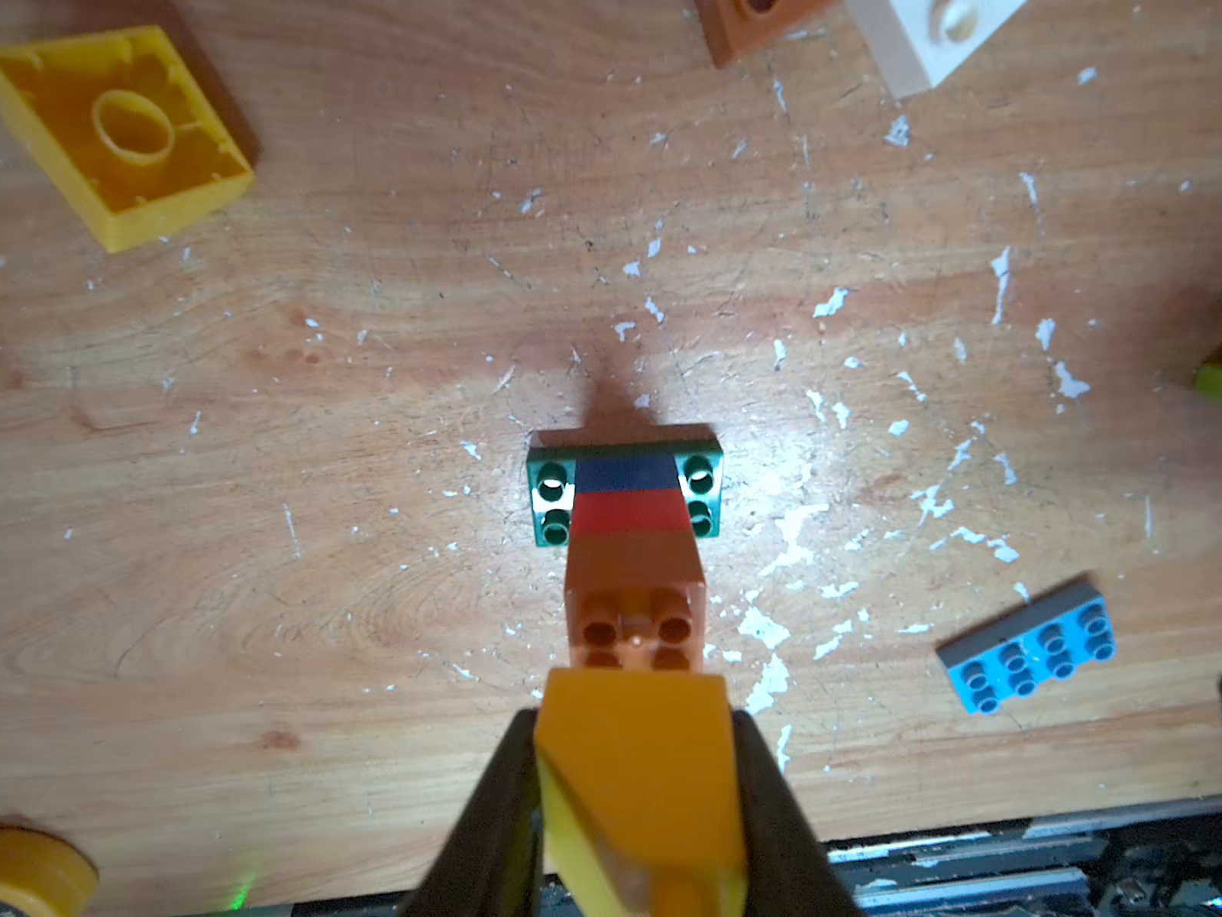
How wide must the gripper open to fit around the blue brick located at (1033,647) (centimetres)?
3.3

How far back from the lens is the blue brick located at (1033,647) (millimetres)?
209

